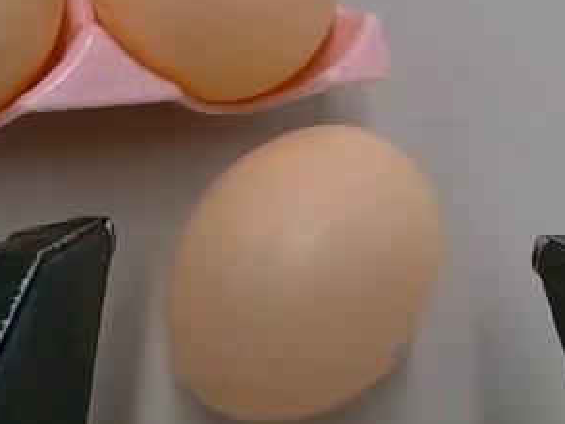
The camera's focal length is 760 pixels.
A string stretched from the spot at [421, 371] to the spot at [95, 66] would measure 2.7 inches.
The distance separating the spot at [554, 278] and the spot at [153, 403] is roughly 2.4 inches.
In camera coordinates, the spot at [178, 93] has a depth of 4.3 inches.
